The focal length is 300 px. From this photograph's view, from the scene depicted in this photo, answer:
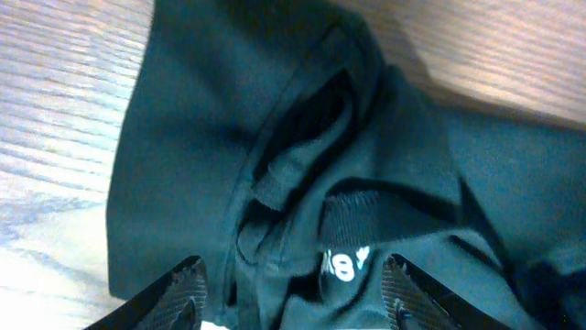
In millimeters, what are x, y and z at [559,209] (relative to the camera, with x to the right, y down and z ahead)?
(145, 24, 161)

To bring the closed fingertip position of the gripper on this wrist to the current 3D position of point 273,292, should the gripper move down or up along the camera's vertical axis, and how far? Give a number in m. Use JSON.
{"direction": "down", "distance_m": 0.026}

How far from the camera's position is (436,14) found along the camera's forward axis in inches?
5.14

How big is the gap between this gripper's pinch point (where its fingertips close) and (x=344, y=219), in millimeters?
29

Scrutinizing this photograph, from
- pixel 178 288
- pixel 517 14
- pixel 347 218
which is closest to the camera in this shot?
pixel 178 288

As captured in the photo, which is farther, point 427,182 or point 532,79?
point 532,79

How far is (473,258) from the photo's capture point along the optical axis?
0.418 ft

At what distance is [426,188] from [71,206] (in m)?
0.173

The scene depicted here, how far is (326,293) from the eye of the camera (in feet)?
0.411

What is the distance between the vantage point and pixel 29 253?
16.4 centimetres

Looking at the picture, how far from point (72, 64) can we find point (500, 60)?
19.5 centimetres

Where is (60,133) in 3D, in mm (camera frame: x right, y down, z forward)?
(-110, -15, 139)

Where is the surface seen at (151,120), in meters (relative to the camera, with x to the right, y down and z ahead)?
(-0.067, -0.021, 0.138)

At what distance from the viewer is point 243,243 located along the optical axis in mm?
133

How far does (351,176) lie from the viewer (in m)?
0.116

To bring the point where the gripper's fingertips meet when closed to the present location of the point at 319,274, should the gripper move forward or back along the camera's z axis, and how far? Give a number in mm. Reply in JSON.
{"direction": "forward", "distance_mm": 32}

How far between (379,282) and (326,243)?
0.113 ft

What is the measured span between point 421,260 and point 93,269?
0.588ft

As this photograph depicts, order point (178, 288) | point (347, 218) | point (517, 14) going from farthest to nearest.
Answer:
point (517, 14)
point (347, 218)
point (178, 288)

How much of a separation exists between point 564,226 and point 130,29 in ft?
0.788

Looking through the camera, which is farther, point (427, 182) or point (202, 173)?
point (202, 173)

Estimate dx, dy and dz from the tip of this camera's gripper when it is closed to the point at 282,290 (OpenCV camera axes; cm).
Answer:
(-0.5, 2.4, 4.2)

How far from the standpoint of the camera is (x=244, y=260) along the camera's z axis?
13.7 cm

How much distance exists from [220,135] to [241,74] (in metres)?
0.029

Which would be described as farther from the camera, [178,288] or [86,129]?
[86,129]

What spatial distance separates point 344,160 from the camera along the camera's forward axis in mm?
116

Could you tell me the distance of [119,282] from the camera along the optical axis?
174 mm
